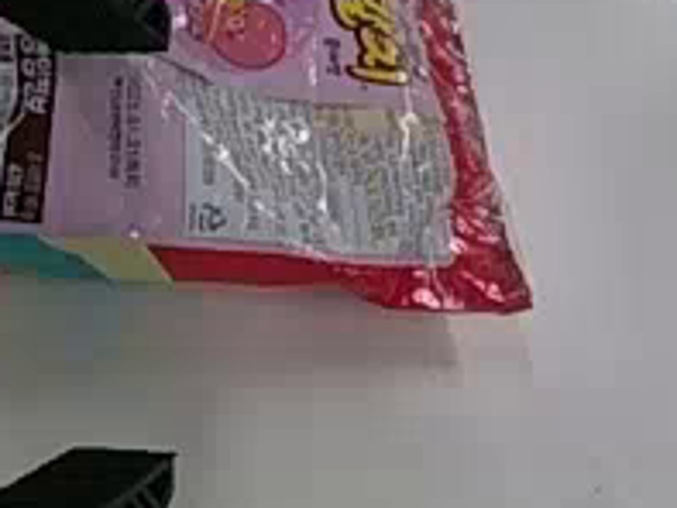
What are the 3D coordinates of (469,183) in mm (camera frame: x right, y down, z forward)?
(51, -27, 282)

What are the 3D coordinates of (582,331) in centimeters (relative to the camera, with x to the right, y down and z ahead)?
(10.9, 3.4, 32.0)

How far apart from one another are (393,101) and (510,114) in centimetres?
12.7

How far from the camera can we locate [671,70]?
18.35 inches

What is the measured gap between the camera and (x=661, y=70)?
460mm

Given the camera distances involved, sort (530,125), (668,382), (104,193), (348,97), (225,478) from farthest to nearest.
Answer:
(530,125) > (668,382) > (348,97) > (225,478) > (104,193)

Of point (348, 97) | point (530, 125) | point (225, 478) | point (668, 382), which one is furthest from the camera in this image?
point (530, 125)

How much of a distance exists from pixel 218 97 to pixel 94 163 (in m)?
0.047

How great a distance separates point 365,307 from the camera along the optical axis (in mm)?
283

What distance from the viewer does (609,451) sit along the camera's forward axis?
11.50 inches

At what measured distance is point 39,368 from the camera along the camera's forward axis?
9.08 inches

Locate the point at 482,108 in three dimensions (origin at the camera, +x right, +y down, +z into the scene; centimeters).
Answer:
(7.3, -7.4, 37.0)

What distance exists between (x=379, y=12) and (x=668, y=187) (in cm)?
21.2

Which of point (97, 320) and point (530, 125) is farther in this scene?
point (530, 125)

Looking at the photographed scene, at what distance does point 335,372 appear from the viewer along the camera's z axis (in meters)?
0.265

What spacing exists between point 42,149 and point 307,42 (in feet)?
0.327

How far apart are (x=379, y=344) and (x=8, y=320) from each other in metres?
0.120

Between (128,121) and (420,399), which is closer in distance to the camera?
(128,121)

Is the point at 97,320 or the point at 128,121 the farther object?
the point at 97,320

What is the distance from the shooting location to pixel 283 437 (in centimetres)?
24.7

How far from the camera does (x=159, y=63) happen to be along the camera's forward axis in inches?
8.91

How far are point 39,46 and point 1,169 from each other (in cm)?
3.8

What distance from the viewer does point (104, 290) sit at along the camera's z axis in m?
0.250
